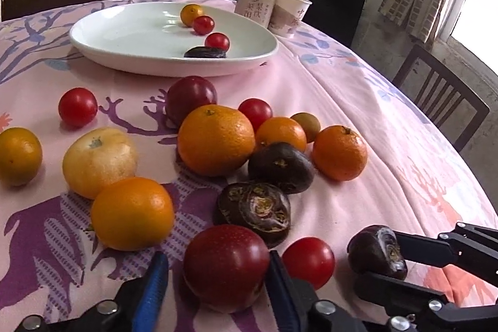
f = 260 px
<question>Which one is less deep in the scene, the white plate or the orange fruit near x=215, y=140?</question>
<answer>the orange fruit</answer>
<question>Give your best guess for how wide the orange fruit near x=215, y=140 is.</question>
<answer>4.5 centimetres</answer>
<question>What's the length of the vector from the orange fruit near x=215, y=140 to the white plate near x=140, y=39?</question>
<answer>24.0 centimetres</answer>
